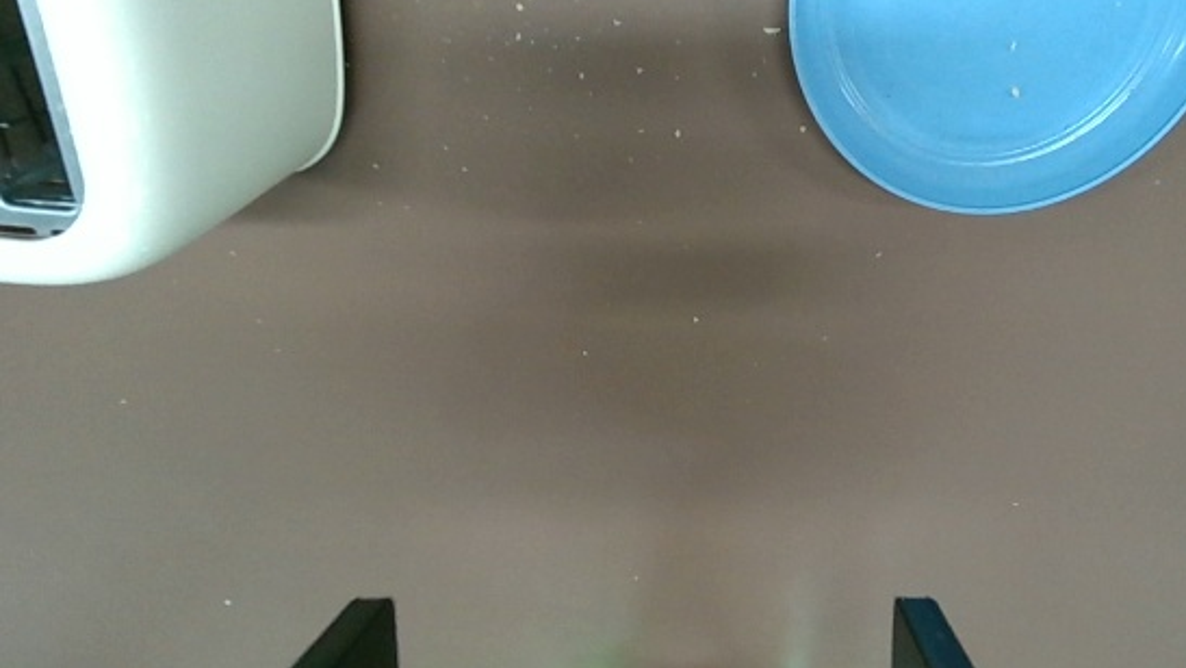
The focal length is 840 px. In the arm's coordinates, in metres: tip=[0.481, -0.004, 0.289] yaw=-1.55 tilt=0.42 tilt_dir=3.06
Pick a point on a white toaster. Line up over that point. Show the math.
White toaster: pixel (170, 22)
Spot straight below the gripper: (702, 134)
Error right in the image ≈ -0.165 m
Error up in the image ≈ 0.084 m
Image right, in the arm's axes = (cos(yaw), sin(yaw)) = (cos(-1.55), sin(-1.55)) = (0.021, -1.000)
Image up, in the arm's axes = (-sin(yaw), cos(yaw)) = (1.000, 0.021)
Move = error right × image right + error up × image up = -0.165 × (0.021, -1.000) + 0.084 × (1.000, 0.021) = (0.081, 0.167) m
Target = tip + move = (0.481, -0.004) + (0.081, 0.167) = (0.562, 0.163) m
Length of the move = √(0.081² + 0.167²) = 0.186 m
Lined up already (within 0.02 m)? 0.186 ≥ 0.02, so no
